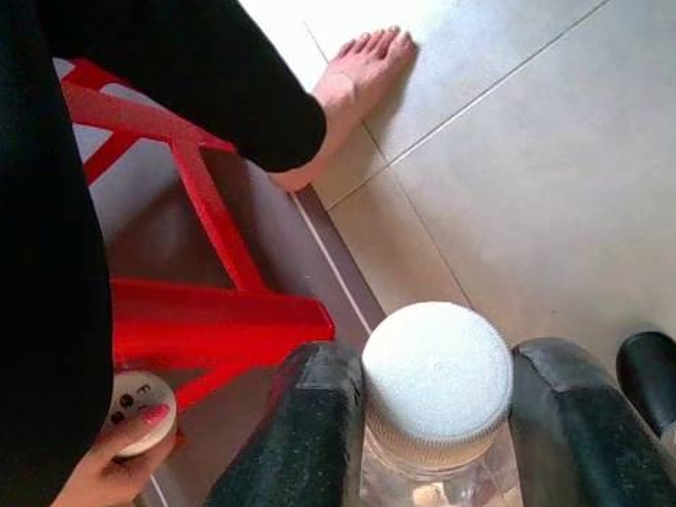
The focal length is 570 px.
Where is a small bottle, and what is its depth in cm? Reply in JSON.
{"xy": [439, 471], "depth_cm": 10.1}
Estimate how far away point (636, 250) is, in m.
0.60
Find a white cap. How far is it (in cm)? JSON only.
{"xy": [436, 360], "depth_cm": 9.5}
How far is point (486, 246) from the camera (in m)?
0.65
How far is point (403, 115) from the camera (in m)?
0.68
